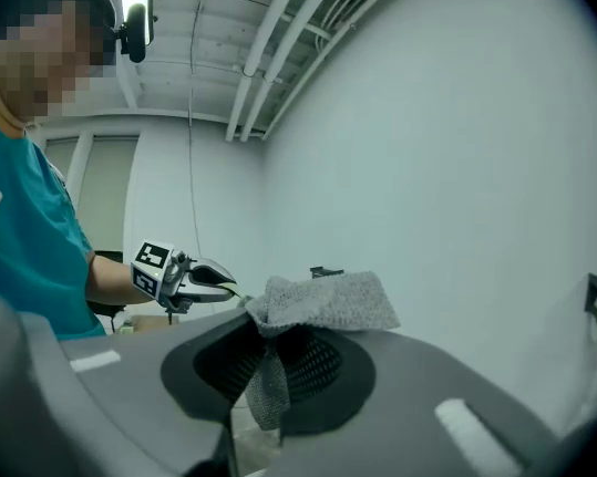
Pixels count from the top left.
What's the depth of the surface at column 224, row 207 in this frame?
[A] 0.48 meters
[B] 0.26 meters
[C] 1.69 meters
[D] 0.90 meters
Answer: [C]
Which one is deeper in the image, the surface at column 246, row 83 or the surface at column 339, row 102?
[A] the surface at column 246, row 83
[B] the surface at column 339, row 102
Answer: [A]
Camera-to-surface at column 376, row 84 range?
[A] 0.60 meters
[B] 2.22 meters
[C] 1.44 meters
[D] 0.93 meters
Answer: [A]
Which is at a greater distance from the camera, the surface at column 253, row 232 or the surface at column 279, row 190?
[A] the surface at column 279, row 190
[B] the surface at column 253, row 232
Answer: [B]
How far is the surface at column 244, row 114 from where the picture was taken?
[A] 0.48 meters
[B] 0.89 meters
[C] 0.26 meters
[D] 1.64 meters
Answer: [D]
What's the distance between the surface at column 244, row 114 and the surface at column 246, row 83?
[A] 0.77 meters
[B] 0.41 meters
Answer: [A]
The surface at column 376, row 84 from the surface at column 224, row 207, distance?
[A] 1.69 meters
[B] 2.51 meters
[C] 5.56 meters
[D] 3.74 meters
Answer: [A]
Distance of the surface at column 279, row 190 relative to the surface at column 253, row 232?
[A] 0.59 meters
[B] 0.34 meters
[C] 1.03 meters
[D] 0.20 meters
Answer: [A]
